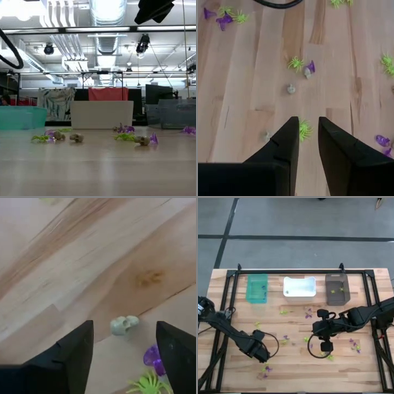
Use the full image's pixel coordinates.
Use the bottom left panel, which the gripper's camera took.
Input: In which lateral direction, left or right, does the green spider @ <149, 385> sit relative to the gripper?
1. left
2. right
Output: 2
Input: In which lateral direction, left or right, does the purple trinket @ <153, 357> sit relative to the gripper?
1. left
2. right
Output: 2
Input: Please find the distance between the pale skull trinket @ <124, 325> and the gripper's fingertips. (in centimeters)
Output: 1.3 cm
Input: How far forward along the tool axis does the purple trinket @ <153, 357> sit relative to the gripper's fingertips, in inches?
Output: 0.3 in
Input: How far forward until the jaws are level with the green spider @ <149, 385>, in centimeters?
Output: 0.7 cm
